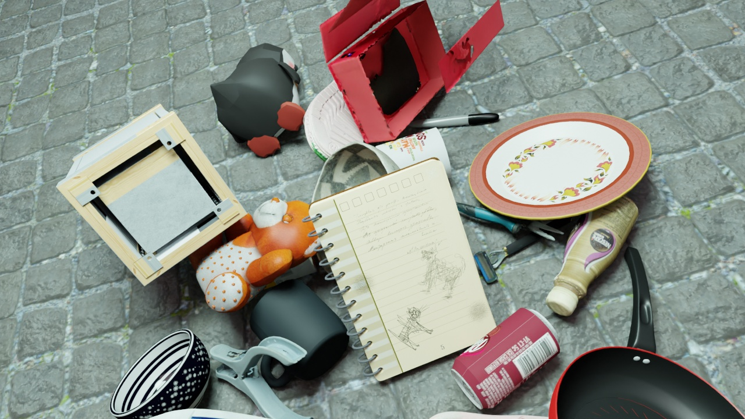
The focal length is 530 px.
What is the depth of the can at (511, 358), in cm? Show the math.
Edges: (462, 391), (549, 322)
Physical size: about 12.3 cm
Size in pixels = sqrt((549 - 462)^2 + (391 - 322)^2) = 111 px
Distance = focal length * physical size / size in pixels = 530 * 12.3 / 111 = 58.7 cm
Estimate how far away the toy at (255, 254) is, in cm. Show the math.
Edges: (200, 287), (309, 207)
Physical size: about 16.8 cm
Size in pixels = sqrt((309 - 200)^2 + (287 - 207)^2) = 135 px
Distance = focal length * physical size / size in pixels = 530 * 16.8 / 135 = 66.0 cm
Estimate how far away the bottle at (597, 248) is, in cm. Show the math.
Edges: (630, 199), (547, 305)
Physical size: about 16.3 cm
Size in pixels = sqrt((630 - 547)^2 + (305 - 199)^2) = 135 px
Distance = focal length * physical size / size in pixels = 530 * 16.3 / 135 = 64.0 cm
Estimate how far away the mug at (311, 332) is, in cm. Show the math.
Edges: (288, 280), (312, 379)
Physical size: about 12.3 cm
Size in pixels = sqrt((312 - 288)^2 + (379 - 280)^2) = 102 px
Distance = focal length * physical size / size in pixels = 530 * 12.3 / 102 = 63.9 cm
